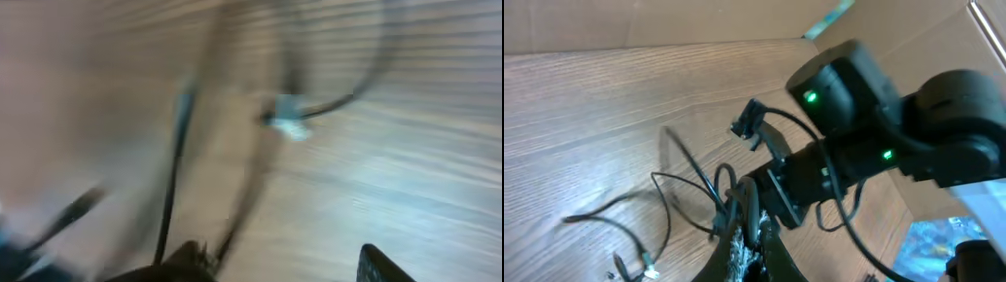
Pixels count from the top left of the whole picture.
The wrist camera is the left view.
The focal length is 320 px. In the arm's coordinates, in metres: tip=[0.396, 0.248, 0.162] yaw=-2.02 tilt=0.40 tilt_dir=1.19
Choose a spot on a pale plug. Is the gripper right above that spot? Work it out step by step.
Pale plug: pixel (289, 123)
Going straight down, the gripper lands at: (377, 97)
Offset right in the picture ≈ -0.073 m
Offset up in the picture ≈ -0.035 m
Picture right, in the arm's axes = (cos(yaw), sin(yaw)) = (cos(-2.02), sin(-2.02)) = (-0.434, -0.901)
Picture up, in the arm's axes = (-sin(yaw), cos(yaw)) = (0.901, -0.434)
Move = offset right × picture right + offset up × picture up = -0.073 × (-0.434, -0.901) + (-0.035) × (0.901, -0.434) = (0.000, 0.081) m
New position = tip + move = (0.396, 0.248) + (0.000, 0.081) = (0.396, 0.329) m
Distance to move = √(0.000² + 0.081²) = 0.081 m
Lined up (within 0.02 m)? 0.081 ≥ 0.02, so no
